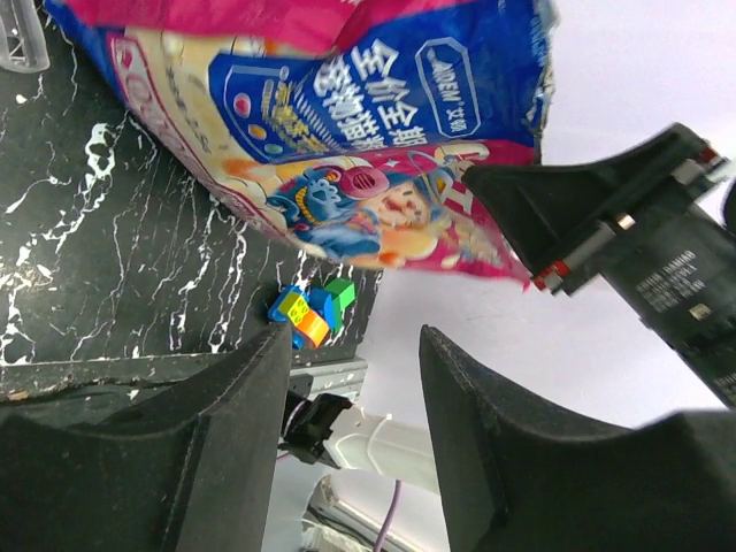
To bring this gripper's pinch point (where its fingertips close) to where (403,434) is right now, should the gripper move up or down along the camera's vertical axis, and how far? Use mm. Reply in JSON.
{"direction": "down", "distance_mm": 151}

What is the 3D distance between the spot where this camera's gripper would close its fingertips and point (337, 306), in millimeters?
536

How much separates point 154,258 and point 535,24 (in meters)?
0.371

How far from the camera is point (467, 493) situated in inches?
3.31

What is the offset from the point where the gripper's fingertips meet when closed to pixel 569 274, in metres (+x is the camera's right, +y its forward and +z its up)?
(0.113, 0.087, 0.021)

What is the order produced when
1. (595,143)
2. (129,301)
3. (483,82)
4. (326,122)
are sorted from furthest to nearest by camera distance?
(595,143) > (129,301) > (326,122) > (483,82)

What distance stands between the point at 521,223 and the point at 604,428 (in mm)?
220

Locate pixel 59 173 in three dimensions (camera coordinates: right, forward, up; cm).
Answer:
(-22.8, 33.8, 8.1)

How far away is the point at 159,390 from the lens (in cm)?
48.4

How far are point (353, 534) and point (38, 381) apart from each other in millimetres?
674

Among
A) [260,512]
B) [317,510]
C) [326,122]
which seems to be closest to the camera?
[260,512]

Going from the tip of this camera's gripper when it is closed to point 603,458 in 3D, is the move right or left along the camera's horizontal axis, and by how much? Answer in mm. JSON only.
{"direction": "right", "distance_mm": 26}

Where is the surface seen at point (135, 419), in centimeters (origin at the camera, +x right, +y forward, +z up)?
(-3.6, 7.2, -2.2)

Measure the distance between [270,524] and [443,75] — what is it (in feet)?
2.535

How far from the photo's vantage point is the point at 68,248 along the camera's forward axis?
14.16 inches

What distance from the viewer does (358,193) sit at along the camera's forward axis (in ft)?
1.069

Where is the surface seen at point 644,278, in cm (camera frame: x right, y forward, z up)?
(14.2, 22.2, 0.0)

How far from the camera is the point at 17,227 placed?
32.5cm

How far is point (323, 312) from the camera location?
2.157 feet

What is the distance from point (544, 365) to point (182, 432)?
751 mm

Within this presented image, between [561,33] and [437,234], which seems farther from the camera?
[561,33]

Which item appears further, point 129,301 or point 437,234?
point 129,301

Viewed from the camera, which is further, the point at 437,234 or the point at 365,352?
the point at 365,352

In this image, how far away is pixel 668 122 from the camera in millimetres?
697

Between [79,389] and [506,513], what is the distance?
0.444m

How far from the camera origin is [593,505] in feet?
0.150

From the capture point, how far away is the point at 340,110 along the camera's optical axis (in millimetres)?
245
